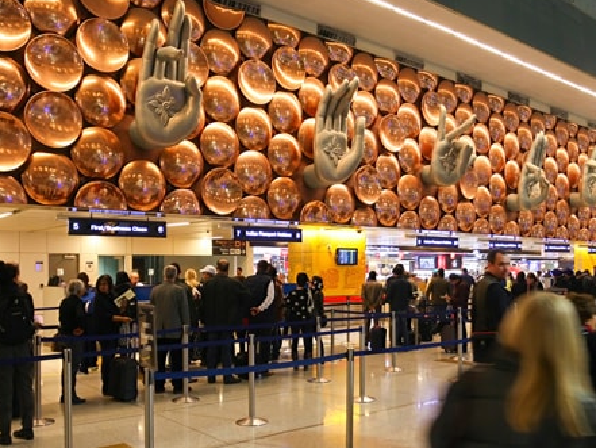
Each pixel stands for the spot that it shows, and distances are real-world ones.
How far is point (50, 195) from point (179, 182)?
6.39 feet

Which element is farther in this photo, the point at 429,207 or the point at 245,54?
the point at 429,207

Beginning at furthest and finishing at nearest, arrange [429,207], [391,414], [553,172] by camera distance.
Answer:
[553,172] > [429,207] > [391,414]

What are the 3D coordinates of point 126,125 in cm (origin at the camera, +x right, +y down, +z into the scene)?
(-254, -145, 952)

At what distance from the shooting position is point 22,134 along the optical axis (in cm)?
853

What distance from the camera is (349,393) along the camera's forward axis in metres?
5.13

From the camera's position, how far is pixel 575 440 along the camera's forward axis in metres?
1.53

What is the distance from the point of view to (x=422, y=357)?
11.3 meters

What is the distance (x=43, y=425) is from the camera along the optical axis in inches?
263

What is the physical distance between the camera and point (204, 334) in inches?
368

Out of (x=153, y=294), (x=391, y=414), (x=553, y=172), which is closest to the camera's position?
(x=391, y=414)

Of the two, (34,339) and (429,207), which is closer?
(34,339)

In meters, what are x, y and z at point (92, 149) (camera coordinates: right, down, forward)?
(-2.90, -1.03, 9.05)

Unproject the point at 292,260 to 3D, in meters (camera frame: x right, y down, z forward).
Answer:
(-0.08, 0.78, 12.61)

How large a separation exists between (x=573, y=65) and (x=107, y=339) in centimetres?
1172

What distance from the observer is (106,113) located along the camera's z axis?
9.23 m

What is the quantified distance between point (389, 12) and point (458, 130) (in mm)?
2941

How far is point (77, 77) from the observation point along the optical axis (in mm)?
9016

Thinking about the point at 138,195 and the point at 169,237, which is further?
the point at 169,237

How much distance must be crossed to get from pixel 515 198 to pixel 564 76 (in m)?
3.12

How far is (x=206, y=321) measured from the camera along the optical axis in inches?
351

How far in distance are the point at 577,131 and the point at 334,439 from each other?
625 inches

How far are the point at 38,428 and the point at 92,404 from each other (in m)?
1.23
